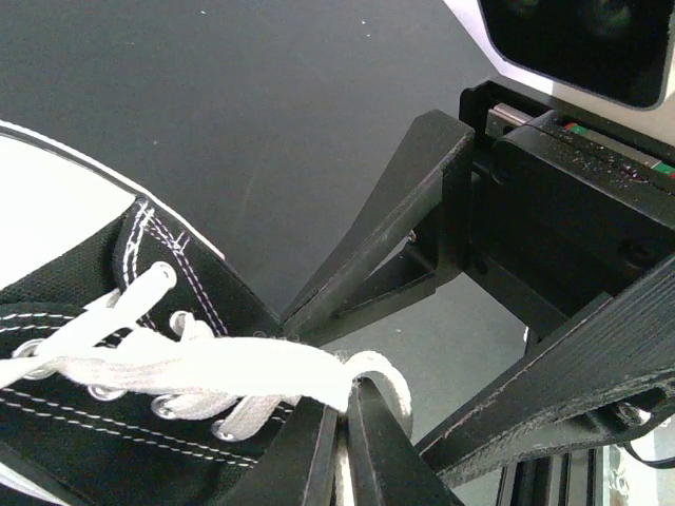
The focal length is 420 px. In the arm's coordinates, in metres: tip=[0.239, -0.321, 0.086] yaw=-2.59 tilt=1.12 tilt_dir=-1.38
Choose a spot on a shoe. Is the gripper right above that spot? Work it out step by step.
Shoe: pixel (132, 401)
Spot straight below the gripper: (279, 418)
Error right in the image ≈ -0.037 m
Error up in the image ≈ 0.001 m
Image right, in the arm's axes = (cos(yaw), sin(yaw)) = (cos(-2.59), sin(-2.59)) = (-0.852, -0.524)
Image up, in the arm's axes = (-sin(yaw), cos(yaw)) = (0.524, -0.852)
Move = error right × image right + error up × image up = -0.037 × (-0.852, -0.524) + 0.001 × (0.524, -0.852) = (0.032, 0.019) m
Goal = tip + move = (0.239, -0.321) + (0.032, 0.019) = (0.271, -0.302) m
Length of the move = √(0.032² + 0.019²) = 0.037 m
Lined up (within 0.02 m)? 0.037 ≥ 0.02, so no
